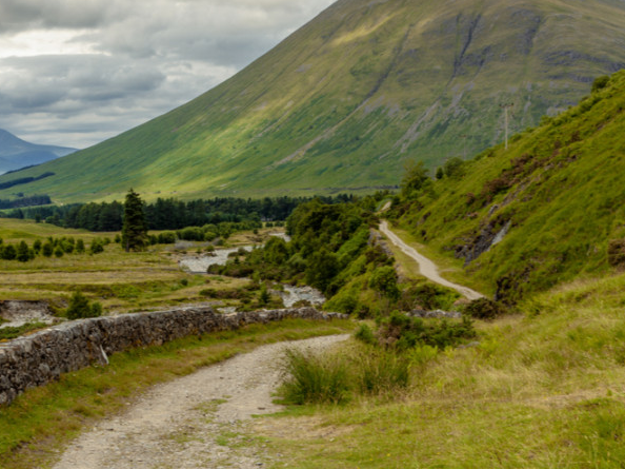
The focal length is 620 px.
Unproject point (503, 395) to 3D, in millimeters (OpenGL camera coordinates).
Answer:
(4122, -3493, -14260)

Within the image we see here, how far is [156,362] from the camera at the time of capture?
2625 centimetres

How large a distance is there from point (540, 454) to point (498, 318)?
27.6 metres

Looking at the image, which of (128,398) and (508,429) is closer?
(508,429)

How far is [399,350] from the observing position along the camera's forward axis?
25.3 m

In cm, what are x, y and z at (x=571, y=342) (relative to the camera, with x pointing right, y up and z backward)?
(682, -282, -1743)

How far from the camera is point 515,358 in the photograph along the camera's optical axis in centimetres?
1826

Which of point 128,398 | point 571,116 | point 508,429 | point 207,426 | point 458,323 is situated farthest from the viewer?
point 571,116

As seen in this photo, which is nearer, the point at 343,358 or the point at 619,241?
the point at 343,358

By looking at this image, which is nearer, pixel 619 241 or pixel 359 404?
pixel 359 404

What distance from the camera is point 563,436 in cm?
990

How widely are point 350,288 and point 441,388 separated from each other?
2362 inches

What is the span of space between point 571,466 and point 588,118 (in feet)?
208

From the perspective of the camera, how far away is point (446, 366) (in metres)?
20.4

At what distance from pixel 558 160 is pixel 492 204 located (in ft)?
30.9

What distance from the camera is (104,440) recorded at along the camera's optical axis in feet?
50.3

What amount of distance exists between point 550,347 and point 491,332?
7241 millimetres

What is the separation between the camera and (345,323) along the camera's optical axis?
5345cm

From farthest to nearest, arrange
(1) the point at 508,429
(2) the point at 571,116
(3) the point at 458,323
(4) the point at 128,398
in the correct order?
(2) the point at 571,116 → (3) the point at 458,323 → (4) the point at 128,398 → (1) the point at 508,429

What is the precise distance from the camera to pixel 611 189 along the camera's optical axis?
46444 millimetres

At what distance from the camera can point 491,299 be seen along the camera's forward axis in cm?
4589

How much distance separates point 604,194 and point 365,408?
36789 millimetres

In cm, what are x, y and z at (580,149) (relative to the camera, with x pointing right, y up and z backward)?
(2406, 778, -5854)
